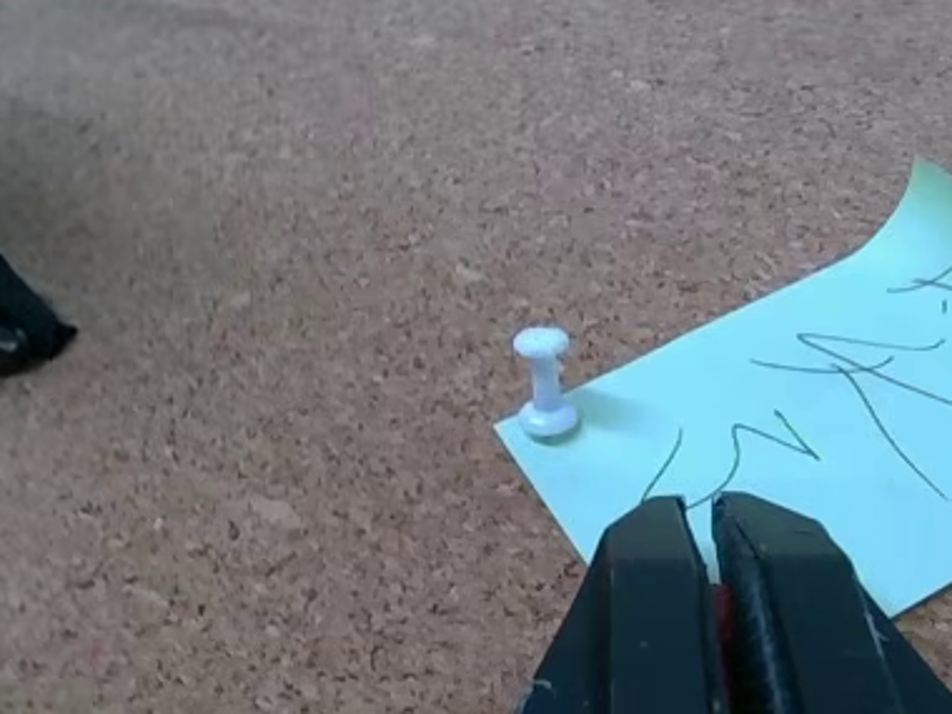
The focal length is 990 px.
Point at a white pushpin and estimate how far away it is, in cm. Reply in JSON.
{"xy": [547, 382], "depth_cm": 12.3}
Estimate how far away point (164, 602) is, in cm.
11.5
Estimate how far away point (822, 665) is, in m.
0.069
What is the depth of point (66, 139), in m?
0.196
